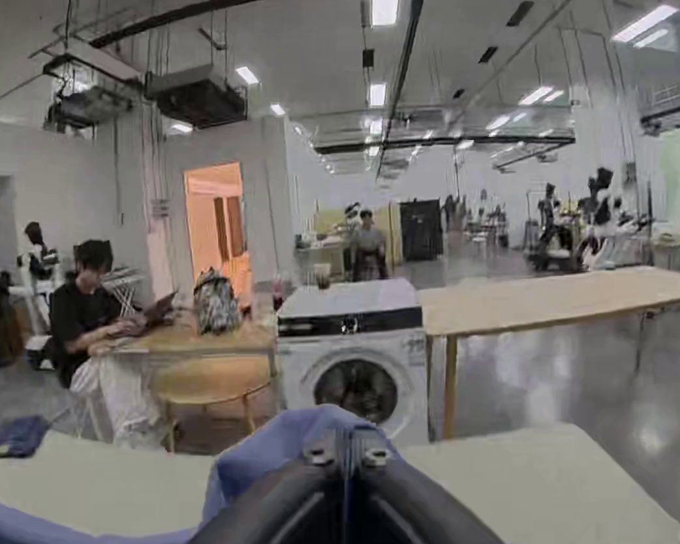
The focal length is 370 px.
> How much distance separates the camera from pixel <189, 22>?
~5.43 meters
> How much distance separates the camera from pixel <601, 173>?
~3.36 meters
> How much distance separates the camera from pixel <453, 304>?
~1.76 meters
